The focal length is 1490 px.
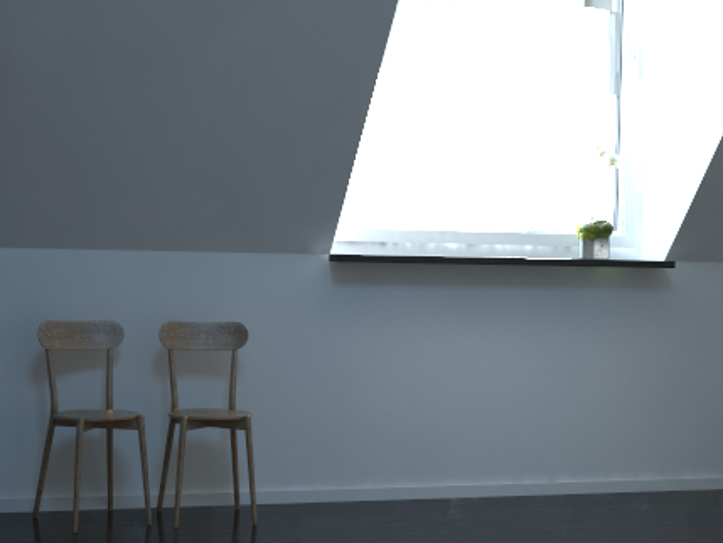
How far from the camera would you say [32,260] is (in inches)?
212

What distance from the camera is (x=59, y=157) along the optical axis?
5.13 meters

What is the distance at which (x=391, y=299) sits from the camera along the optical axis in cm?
580

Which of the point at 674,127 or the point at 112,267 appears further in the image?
the point at 674,127

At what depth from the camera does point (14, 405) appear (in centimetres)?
537

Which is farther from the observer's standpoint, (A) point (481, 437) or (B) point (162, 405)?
(A) point (481, 437)

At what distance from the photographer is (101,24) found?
4.82 meters

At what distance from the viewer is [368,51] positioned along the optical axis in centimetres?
513

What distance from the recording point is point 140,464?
5.51m

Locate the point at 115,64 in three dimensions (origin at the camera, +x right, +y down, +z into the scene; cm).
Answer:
(-81, -68, 493)

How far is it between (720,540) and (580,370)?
1.13 metres

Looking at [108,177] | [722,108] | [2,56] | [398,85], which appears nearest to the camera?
[2,56]

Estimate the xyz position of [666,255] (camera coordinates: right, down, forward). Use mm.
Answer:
(1253, -65, 6146)

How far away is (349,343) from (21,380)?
1245 mm

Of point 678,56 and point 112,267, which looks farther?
point 678,56

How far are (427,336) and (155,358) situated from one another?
3.52 feet

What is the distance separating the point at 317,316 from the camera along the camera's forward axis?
571 centimetres

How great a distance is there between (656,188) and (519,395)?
1.06 m

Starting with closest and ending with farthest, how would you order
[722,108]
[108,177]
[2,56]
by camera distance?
[2,56], [108,177], [722,108]

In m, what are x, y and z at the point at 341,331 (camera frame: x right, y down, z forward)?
(-0.08, 0.23, 5.74)

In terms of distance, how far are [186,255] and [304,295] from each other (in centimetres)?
48

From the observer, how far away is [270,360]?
5656 millimetres

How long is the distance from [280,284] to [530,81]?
17435 millimetres
